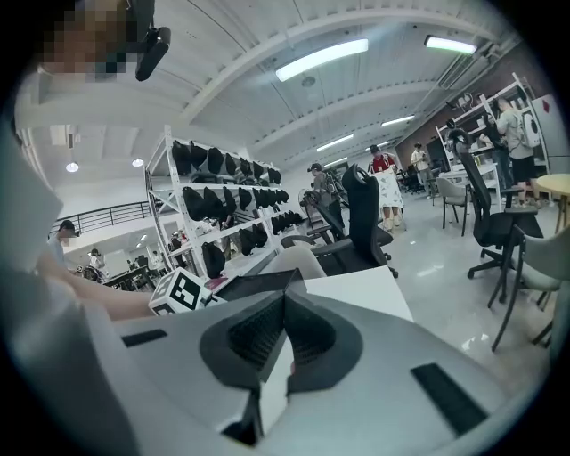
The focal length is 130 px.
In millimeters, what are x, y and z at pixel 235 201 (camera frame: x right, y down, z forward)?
(-487, -233, 1269)

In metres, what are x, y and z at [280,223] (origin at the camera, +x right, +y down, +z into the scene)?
(-0.068, -0.018, 1.863)

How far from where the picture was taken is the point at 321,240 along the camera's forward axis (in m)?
2.141

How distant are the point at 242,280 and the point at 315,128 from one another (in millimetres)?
3801

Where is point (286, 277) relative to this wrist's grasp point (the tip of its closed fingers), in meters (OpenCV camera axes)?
(0.011, 0.083, 0.228)

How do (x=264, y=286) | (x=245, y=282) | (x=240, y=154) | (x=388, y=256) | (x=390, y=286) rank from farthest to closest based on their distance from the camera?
(x=240, y=154)
(x=388, y=256)
(x=245, y=282)
(x=264, y=286)
(x=390, y=286)

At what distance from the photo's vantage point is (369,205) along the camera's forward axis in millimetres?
736

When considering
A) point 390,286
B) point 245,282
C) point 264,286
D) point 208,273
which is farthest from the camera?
point 208,273

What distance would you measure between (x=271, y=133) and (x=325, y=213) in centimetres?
258.1

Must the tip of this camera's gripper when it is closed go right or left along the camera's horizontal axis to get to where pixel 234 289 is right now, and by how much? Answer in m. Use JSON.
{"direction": "left", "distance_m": 0.142}

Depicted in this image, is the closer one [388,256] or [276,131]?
[388,256]

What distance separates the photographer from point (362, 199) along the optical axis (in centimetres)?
81.6

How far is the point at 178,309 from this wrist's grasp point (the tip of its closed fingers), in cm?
16.9

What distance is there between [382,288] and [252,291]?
1.041 ft

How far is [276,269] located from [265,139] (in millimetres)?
3055

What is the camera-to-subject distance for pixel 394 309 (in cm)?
18.3

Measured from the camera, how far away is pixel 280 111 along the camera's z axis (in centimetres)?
208.3

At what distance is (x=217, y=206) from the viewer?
96.6cm

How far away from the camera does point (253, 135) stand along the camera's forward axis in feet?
8.436

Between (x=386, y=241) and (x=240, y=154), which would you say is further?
(x=240, y=154)

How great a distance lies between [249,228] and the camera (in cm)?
139.0

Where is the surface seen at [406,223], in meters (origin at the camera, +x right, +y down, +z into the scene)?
(2.281, -0.024, 2.012)

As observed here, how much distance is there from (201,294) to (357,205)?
1.023 meters

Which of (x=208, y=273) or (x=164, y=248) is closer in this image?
(x=208, y=273)

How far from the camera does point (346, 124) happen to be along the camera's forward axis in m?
3.081

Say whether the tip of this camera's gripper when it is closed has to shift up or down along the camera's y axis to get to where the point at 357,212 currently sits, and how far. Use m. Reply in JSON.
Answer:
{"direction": "up", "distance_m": 0.148}

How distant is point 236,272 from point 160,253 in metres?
6.116
